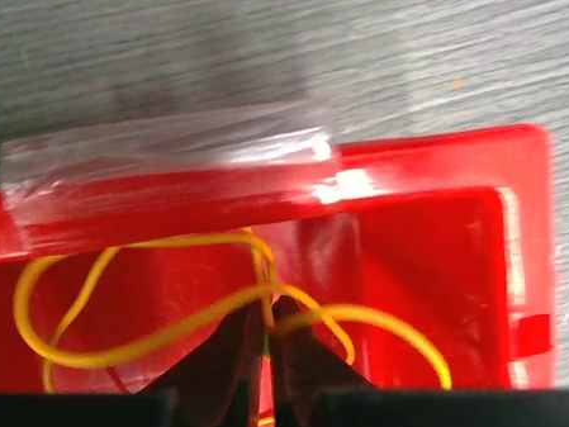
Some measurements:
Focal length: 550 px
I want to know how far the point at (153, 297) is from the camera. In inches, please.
About 6.1 inches.
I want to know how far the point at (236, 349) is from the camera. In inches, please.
About 3.9 inches.
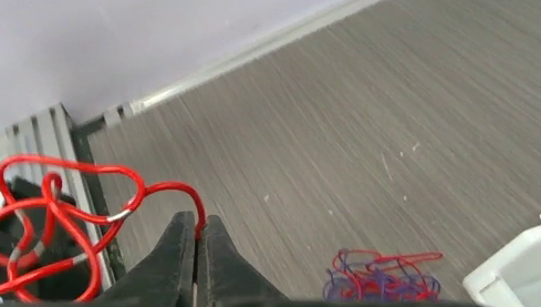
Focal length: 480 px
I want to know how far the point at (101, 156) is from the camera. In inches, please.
About 23.6 inches.
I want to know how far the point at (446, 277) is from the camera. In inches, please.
About 17.1 inches.
